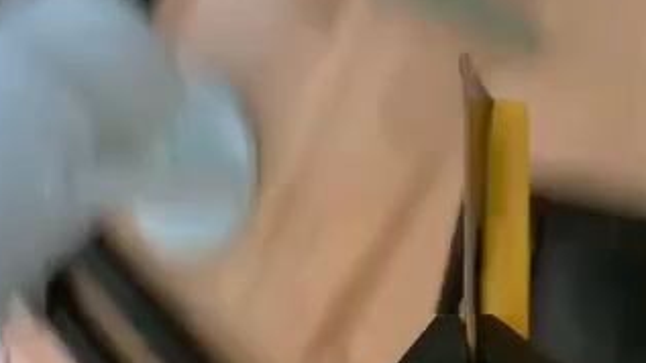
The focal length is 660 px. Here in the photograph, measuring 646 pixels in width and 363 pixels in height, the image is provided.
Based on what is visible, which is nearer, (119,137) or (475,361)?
(475,361)

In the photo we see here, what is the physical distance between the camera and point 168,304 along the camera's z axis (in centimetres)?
41.3

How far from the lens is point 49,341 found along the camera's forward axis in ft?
1.601

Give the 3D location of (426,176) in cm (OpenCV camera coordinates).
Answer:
(4.9, -0.2, 30.2)

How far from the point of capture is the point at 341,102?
338 millimetres

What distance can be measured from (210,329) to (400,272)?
137mm

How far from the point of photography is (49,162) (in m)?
0.282

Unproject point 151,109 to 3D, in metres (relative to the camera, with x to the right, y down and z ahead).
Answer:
(-0.077, -0.033, 0.317)

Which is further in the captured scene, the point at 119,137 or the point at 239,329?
the point at 239,329

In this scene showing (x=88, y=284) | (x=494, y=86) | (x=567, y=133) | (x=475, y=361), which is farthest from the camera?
(x=88, y=284)

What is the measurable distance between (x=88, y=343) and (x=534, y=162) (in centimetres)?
31.3

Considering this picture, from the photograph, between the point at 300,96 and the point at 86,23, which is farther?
the point at 300,96

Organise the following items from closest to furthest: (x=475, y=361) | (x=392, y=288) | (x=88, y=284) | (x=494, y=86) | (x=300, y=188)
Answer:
(x=475, y=361)
(x=494, y=86)
(x=392, y=288)
(x=300, y=188)
(x=88, y=284)

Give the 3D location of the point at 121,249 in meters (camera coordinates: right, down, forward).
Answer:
(-0.130, 0.045, 0.445)

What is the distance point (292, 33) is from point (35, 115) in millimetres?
139

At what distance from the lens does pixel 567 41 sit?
264mm

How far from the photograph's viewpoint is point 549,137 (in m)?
0.266

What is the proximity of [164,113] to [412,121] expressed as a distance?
0.117m

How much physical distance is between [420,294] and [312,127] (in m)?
0.106

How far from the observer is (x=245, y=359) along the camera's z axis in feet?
1.210

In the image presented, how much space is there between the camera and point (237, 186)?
370 millimetres

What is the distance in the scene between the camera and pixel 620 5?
0.251m

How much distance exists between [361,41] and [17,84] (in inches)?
6.01
